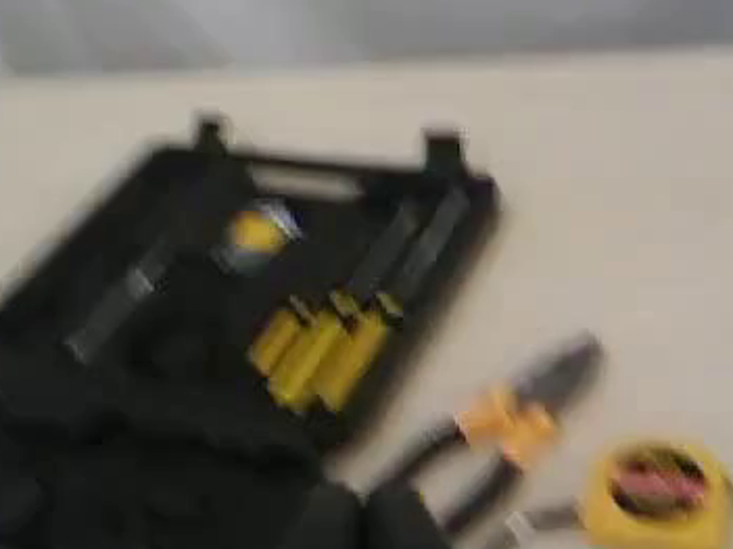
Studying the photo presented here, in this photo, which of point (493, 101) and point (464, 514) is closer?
point (464, 514)

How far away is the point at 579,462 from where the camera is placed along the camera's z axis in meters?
0.497

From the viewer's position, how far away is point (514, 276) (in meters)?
0.600

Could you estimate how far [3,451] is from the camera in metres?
0.560

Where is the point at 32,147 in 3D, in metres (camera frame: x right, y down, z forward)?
(-0.276, -0.105, 0.846)

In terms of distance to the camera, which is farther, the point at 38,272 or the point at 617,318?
the point at 38,272

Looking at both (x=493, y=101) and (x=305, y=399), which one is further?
(x=493, y=101)

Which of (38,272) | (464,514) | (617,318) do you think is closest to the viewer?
(464,514)

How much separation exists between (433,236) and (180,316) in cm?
15.8

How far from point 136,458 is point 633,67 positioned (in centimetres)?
43.3

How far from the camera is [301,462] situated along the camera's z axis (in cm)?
51.0

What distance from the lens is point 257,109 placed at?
812 millimetres

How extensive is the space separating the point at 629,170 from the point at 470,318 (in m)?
0.152

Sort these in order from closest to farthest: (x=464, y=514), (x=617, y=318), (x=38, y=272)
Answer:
1. (x=464, y=514)
2. (x=617, y=318)
3. (x=38, y=272)

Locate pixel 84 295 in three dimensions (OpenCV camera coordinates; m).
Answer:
(-0.176, 0.013, 0.636)

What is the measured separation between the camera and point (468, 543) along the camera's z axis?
47.7cm

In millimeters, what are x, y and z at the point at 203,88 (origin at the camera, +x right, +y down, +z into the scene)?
(-135, -154, 852)

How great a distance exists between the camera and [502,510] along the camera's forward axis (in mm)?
486

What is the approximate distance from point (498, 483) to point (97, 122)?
1.690 feet

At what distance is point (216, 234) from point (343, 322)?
0.426 ft

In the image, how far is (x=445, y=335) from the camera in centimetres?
57.7

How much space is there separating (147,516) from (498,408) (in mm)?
185

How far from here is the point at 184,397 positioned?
545 mm
